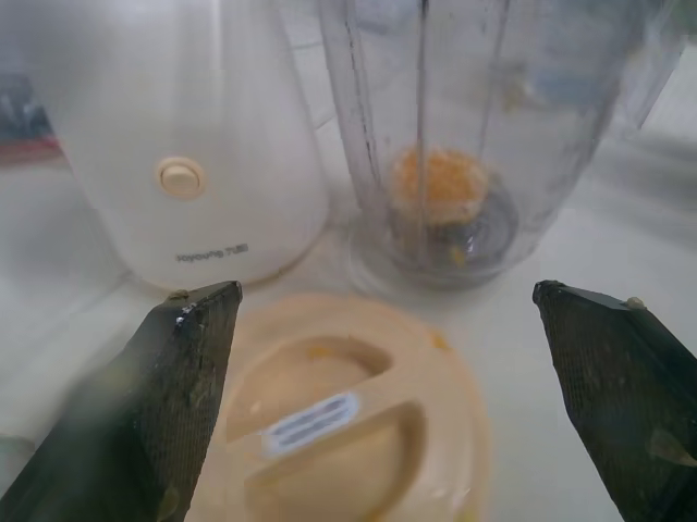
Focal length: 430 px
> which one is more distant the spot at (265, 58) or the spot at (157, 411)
the spot at (265, 58)
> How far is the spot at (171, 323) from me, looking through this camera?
around 7.2 centimetres
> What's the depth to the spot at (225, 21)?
around 17.5 centimetres
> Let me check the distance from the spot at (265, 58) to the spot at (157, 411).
around 17.6 centimetres
